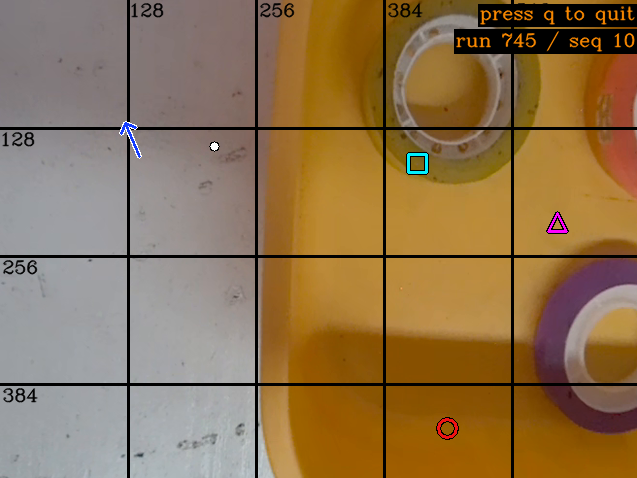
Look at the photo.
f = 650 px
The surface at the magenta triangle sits 0.20 m from the camera.
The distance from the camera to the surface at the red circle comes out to 0.20 m.
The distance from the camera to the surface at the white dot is 0.19 m.
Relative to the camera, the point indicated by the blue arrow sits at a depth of 0.19 m.
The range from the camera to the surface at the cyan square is 0.18 m.
